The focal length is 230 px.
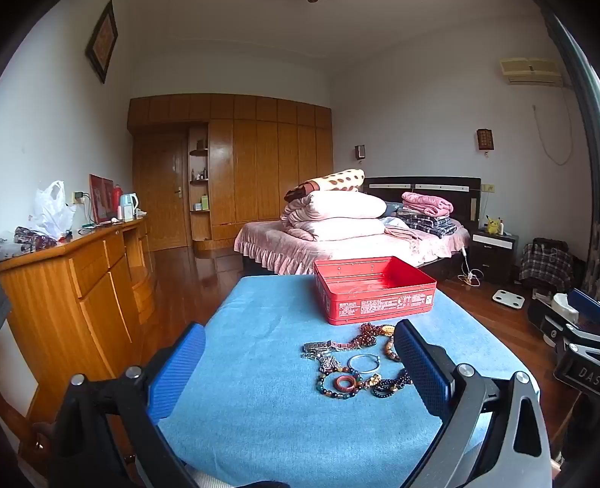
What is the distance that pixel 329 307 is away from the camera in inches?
17.29

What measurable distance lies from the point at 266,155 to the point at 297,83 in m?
1.610

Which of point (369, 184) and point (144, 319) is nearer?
point (144, 319)

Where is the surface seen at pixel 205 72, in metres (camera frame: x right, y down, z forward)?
(-1.529, -2.832, 2.809)

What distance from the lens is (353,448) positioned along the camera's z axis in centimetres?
16.9

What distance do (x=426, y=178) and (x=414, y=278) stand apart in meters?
2.618

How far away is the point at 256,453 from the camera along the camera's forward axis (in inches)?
6.57

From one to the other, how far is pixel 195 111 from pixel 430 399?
3.935 meters

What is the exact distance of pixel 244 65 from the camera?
3065 mm

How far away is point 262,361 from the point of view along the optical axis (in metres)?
0.330

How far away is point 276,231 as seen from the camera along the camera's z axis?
187.7 centimetres

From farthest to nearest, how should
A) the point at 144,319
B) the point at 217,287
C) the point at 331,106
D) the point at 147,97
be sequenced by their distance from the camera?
the point at 331,106
the point at 147,97
the point at 217,287
the point at 144,319

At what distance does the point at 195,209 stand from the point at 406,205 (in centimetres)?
300.1

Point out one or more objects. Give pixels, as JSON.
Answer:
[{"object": "silver metal link band", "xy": [318, 345]}, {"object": "small flat red-brown ring", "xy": [345, 383]}]

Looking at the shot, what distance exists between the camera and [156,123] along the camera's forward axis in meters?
2.718

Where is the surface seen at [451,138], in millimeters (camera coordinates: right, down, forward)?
(1840, -1313, 2184)

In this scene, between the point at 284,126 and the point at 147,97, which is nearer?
the point at 147,97

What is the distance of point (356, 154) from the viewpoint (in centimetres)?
368.1
